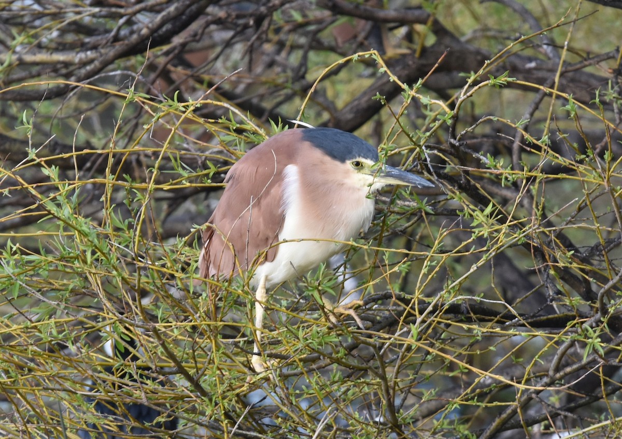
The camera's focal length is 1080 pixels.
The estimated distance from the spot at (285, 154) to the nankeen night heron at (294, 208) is 0.07 m.
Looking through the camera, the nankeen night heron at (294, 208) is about 1.36 m away.
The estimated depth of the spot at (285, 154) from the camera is 1.36 m.
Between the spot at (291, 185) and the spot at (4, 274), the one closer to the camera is the spot at (4, 274).
